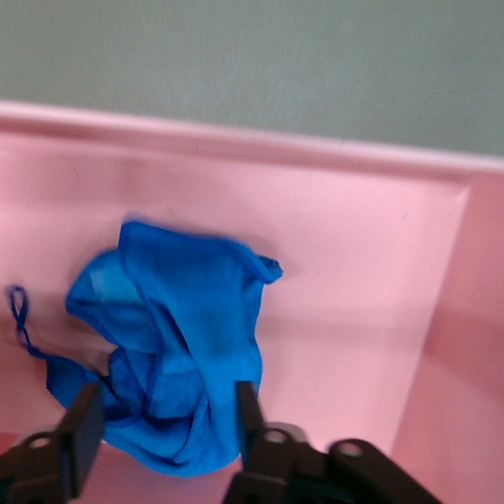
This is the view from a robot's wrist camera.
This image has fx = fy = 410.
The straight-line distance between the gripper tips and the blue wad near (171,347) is eight centimetres.
